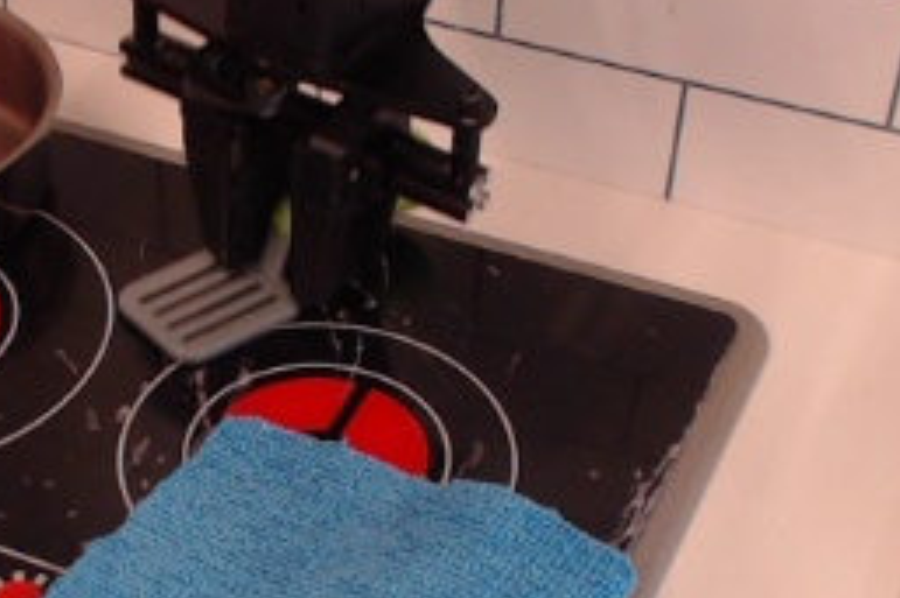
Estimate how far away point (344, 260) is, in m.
0.50
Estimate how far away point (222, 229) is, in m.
0.51
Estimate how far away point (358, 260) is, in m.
0.52
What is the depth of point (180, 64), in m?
0.51
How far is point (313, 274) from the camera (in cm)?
50.2
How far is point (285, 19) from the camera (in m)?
0.47
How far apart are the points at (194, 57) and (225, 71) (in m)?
0.02
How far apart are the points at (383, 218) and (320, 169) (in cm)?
3.5
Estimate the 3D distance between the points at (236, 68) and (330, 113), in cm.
2.5
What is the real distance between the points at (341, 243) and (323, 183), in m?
0.02
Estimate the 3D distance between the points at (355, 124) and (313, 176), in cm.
1.5
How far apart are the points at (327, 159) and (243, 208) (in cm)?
4.4
